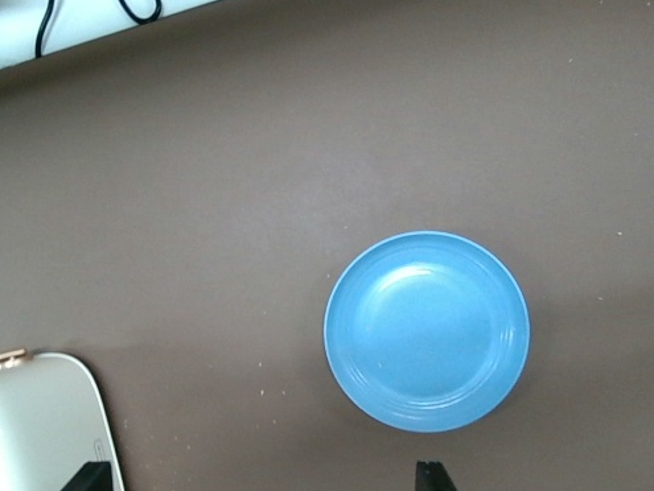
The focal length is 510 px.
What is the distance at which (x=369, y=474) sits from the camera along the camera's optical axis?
1.724 ft

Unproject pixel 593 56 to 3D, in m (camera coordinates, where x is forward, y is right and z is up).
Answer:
(0.528, 0.262, 0.186)

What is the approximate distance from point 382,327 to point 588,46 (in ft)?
1.13

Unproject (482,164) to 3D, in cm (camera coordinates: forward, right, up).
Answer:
(53.0, 15.6, 8.1)

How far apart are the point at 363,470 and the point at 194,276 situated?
0.895 feet

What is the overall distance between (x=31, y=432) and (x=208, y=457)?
7.34 inches

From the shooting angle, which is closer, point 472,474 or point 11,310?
point 472,474

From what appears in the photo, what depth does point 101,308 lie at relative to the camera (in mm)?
548

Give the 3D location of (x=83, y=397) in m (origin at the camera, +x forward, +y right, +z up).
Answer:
(0.504, -0.251, -0.157)

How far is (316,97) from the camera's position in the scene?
0.54m

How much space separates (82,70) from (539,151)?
0.49 metres

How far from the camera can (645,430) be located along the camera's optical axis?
1.678 ft

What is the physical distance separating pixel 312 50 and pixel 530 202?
271mm

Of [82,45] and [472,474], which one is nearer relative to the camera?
[472,474]

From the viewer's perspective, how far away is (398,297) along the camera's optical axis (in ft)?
1.72

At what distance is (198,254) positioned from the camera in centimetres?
54.4

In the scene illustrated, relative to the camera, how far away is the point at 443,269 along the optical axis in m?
0.52

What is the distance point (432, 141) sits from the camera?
53.4cm

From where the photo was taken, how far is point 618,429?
513mm

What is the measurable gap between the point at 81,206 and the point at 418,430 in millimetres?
431
